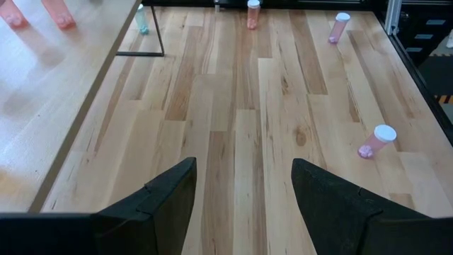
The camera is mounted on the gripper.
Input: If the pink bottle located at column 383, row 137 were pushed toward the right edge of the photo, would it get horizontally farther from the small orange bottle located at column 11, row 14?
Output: yes
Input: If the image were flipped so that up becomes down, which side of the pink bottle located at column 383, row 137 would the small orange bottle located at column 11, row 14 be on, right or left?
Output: left
